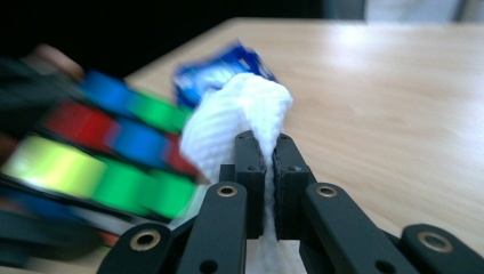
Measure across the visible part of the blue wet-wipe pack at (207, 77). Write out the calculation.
Physical size ≈ 12.9 cm
Edges: (175, 88), (260, 60)
Apparent size = √((260 - 175)² + (88 - 60)²) = 89 px
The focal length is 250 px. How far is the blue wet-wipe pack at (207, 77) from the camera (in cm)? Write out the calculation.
Distance from the camera = focal length · physical size / apparent size = 250 · 12.9 / 89 = 36.2 cm
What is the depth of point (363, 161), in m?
0.219
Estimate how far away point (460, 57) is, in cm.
29.8
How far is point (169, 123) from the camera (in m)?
0.117
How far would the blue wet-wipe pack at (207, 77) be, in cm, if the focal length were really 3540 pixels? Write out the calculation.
Distance from the camera = focal length · physical size / apparent size = 3540 · 12.9 / 89 = 513.1 cm
